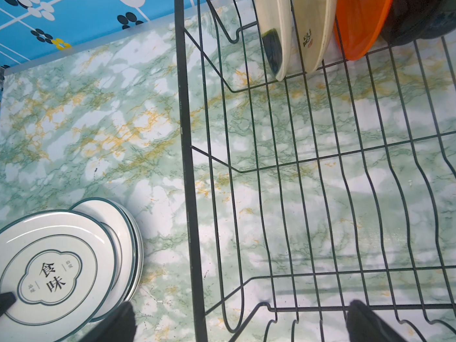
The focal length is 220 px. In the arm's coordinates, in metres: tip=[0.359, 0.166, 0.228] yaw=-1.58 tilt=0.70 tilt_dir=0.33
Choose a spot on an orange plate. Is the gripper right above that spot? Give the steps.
Orange plate: at (359, 25)
Going straight down, the gripper lands at: (277, 260)
Gap right in the image: about 0.104 m
Gap up in the image: about 0.248 m
Image right, in the arm's axes = (cos(yaw), sin(yaw)) = (cos(-1.58), sin(-1.58)) = (-0.009, -1.000)
Image up, in the arm's axes = (-sin(yaw), cos(yaw)) = (1.000, -0.009)
Move = gap right * image right + gap up * image up = 0.104 * (-0.009, -1.000) + 0.248 * (1.000, -0.009) = (0.247, -0.106) m
Goal = tip + move = (0.359, 0.166) + (0.247, -0.106) = (0.606, 0.060) m
Length of the move = sqrt(0.247^2 + (-0.106)^2) = 0.269 m
Lined up (within 0.02 m)? 0.269 >= 0.02, so no
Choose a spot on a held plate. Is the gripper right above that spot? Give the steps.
Held plate: at (46, 269)
Going straight down, the gripper lands at: (277, 260)
Gap right in the image: about -0.365 m
Gap up in the image: about -0.021 m
Image right, in the arm's axes = (cos(yaw), sin(yaw)) = (cos(-1.58), sin(-1.58)) = (-0.009, -1.000)
Image up, in the arm's axes = (-sin(yaw), cos(yaw)) = (1.000, -0.009)
Move = gap right * image right + gap up * image up = -0.365 * (-0.009, -1.000) + (-0.021) * (1.000, -0.009) = (-0.018, 0.365) m
Goal = tip + move = (0.359, 0.166) + (-0.018, 0.365) = (0.341, 0.531) m
Length of the move = sqrt((-0.018)^2 + 0.365^2) = 0.365 m
Lined up (within 0.02 m)? 0.365 >= 0.02, so no
